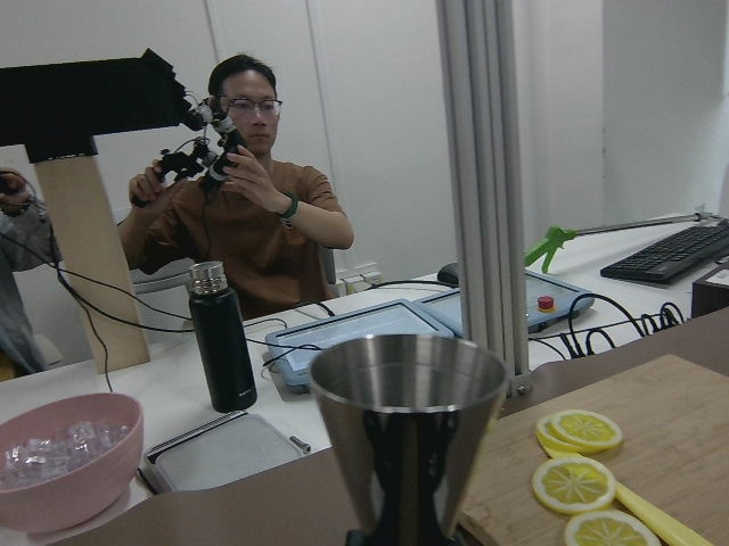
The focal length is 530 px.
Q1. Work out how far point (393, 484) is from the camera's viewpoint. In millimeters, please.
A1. 128

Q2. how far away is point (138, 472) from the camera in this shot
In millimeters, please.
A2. 647

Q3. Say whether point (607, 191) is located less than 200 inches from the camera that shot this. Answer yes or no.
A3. yes

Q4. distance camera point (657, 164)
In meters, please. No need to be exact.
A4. 2.44

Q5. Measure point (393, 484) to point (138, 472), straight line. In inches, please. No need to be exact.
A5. 24

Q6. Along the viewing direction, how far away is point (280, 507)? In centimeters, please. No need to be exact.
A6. 44

